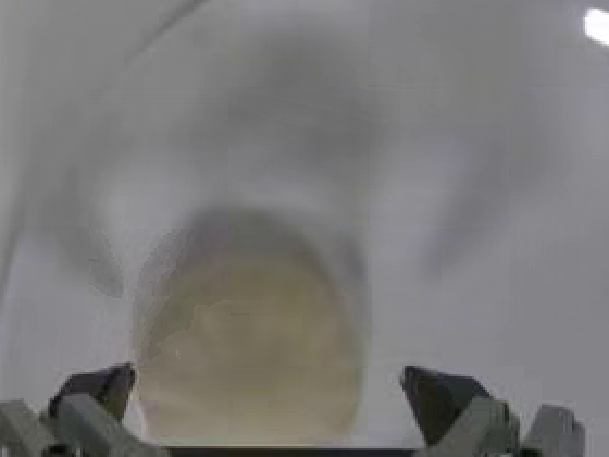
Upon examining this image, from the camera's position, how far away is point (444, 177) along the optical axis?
0.27 metres

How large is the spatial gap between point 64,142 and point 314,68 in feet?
0.32

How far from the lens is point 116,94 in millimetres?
238

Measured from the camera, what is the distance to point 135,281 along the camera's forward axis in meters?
0.26

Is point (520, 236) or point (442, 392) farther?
point (520, 236)

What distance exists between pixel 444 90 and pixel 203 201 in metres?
0.10

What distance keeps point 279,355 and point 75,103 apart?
121 millimetres

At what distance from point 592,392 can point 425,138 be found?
119 mm

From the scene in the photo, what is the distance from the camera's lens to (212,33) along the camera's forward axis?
0.24 meters

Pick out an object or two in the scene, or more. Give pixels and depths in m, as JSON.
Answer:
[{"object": "plate", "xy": [577, 179], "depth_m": 0.281}]

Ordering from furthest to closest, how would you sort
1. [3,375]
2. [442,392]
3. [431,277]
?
[431,277]
[3,375]
[442,392]

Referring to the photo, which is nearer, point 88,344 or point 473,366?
point 88,344

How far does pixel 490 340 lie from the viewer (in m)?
0.28

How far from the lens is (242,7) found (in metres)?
0.24

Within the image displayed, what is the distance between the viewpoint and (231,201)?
26.3 centimetres

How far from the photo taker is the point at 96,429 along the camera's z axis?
0.522 ft

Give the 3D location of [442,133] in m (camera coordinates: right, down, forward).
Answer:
(0.051, -0.035, 0.271)

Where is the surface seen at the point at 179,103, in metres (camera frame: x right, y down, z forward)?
(-0.045, -0.044, 0.248)
